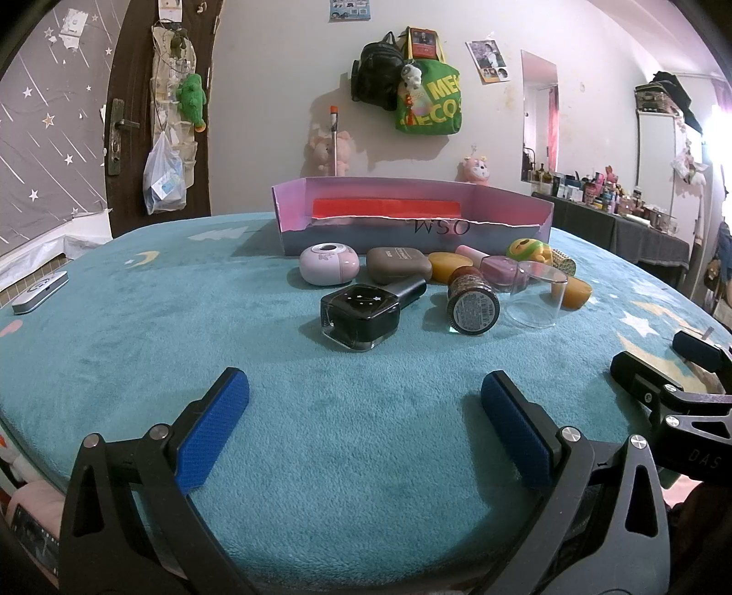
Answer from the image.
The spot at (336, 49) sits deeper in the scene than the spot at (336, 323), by 88.4 centimetres.
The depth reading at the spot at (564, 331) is 15.0 centimetres.
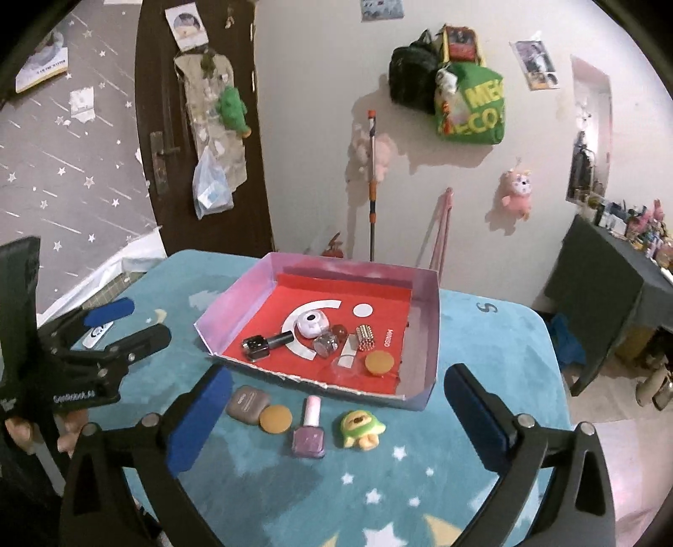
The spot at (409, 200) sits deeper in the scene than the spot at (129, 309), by 105.4 centimetres.
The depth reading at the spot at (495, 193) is 105.7 centimetres.
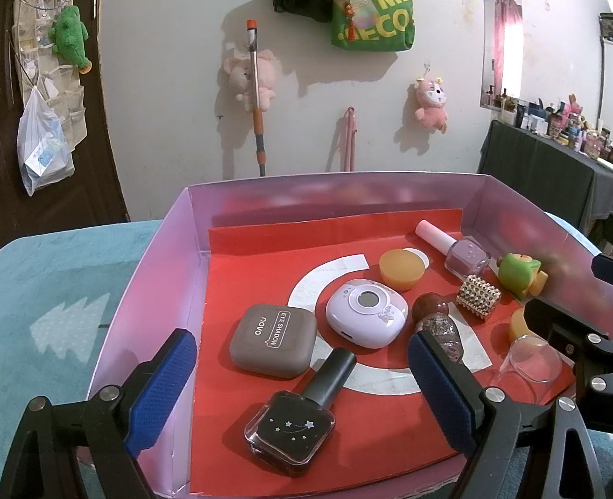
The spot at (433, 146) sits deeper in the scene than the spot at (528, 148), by 28.8 centimetres.
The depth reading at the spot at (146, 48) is 82.3 centimetres.
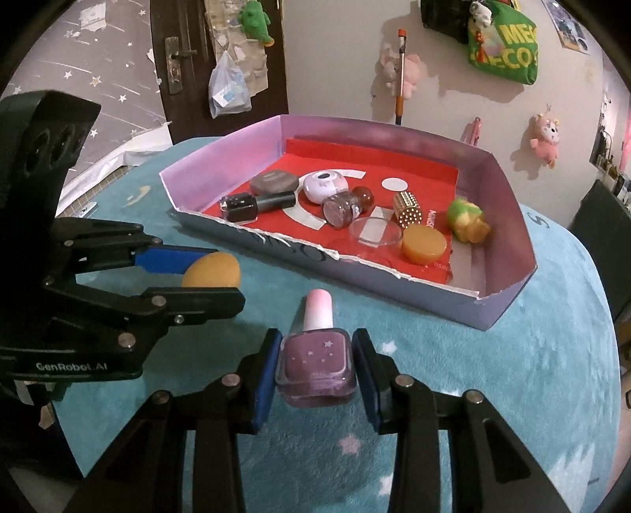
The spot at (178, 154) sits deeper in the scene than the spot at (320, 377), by 36.3 centimetres.
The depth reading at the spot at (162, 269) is 13.2 centimetres.
